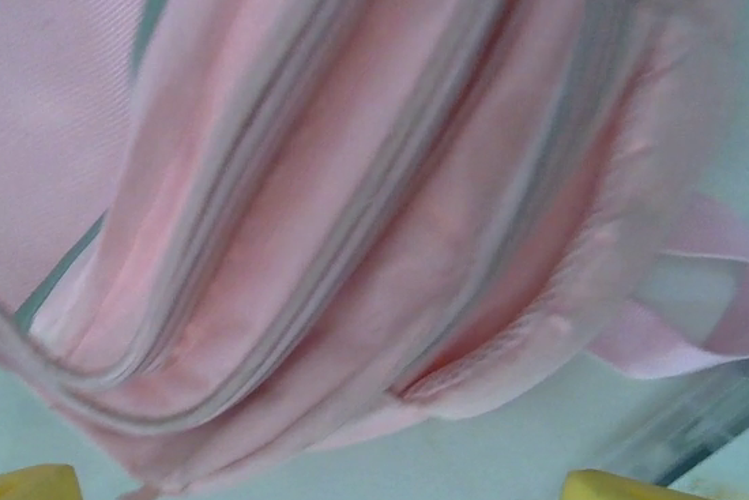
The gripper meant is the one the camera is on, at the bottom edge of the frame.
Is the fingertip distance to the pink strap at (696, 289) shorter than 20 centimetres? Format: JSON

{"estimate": true}

